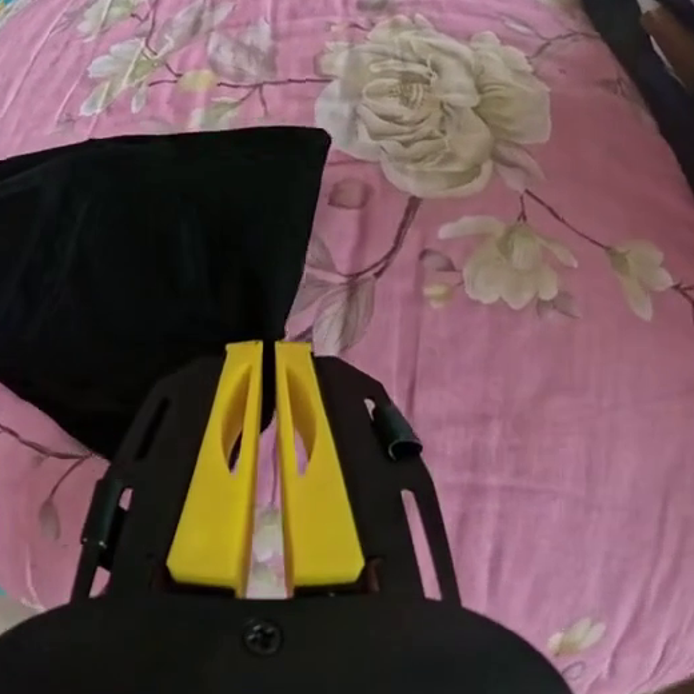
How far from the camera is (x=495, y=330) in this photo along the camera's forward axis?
0.688 ft

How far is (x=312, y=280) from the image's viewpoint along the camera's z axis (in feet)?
0.72

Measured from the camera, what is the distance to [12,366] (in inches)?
7.81

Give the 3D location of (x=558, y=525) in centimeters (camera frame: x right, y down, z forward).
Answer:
(12.8, 10.1, 19.1)

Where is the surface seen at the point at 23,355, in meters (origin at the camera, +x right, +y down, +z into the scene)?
(-0.226, 0.006, 0.199)

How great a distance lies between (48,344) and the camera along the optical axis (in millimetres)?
200

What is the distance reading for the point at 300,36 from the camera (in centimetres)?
25.7

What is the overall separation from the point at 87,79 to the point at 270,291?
31.1 centimetres

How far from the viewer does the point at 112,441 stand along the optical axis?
0.639 ft

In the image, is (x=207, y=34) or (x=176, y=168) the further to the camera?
(x=207, y=34)

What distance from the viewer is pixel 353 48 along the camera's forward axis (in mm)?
253

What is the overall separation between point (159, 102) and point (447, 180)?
242mm

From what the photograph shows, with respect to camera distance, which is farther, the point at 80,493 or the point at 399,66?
the point at 399,66

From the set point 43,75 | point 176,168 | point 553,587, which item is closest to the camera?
point 553,587

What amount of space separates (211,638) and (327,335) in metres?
0.18

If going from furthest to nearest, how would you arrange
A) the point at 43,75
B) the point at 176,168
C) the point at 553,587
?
1. the point at 43,75
2. the point at 176,168
3. the point at 553,587

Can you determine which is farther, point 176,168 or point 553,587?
point 176,168

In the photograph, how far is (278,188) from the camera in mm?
218

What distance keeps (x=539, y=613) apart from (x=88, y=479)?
0.30 m

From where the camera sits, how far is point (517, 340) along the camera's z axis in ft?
0.68

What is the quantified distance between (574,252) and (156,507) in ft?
0.83

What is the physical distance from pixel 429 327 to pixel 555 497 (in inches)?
4.88

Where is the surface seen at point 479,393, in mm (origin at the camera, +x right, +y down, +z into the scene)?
(75, 25, 206)
